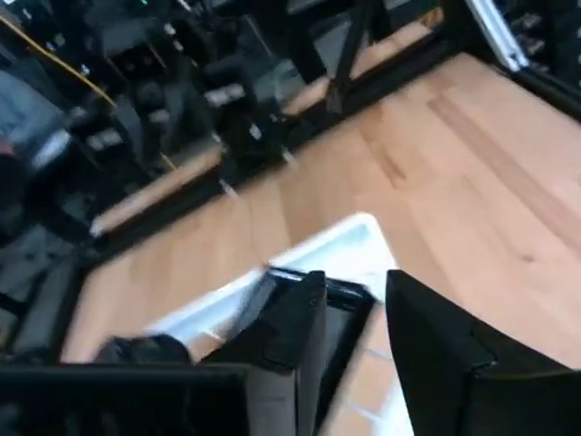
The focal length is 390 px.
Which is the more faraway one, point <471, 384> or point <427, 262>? Point <427, 262>
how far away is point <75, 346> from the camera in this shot 58.4 cm
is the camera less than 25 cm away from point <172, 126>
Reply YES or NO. NO
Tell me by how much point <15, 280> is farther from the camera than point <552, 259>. 290.3 cm
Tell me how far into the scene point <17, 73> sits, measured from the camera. 222.6 cm
